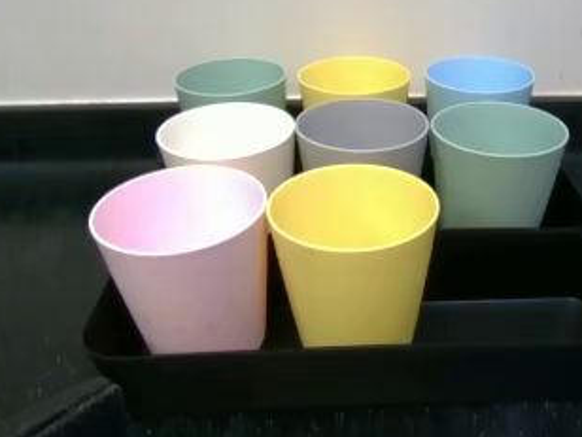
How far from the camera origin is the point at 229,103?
1.175 ft

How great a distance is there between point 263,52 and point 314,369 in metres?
0.284

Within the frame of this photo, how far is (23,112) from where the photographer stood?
50.3 centimetres

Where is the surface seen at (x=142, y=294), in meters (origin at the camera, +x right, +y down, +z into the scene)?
(-0.057, 0.030, 0.254)

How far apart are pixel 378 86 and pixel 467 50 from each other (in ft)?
0.276

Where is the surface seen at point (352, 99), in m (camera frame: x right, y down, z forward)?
(0.037, -0.070, 0.362)

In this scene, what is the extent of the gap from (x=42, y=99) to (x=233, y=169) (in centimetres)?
28.1

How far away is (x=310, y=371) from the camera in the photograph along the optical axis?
0.259 meters

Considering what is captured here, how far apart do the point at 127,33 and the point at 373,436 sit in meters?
0.347

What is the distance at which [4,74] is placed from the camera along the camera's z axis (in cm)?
50.0

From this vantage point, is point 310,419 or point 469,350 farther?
point 310,419

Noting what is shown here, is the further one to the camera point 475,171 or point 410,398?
point 475,171

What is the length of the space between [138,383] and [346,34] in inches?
11.75

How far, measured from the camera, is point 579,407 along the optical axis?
264 millimetres

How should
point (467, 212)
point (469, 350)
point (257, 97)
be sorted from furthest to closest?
point (257, 97) > point (467, 212) > point (469, 350)

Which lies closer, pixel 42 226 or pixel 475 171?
pixel 475 171

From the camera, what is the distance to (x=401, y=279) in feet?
0.802

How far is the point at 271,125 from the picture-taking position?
1.161 ft

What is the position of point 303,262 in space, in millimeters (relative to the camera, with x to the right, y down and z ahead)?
(6, 17, 241)

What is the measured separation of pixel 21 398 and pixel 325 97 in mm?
238

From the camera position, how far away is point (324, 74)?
42.7 centimetres

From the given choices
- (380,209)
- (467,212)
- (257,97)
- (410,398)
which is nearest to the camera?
(410,398)

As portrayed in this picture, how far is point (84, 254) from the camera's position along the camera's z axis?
41.0 centimetres
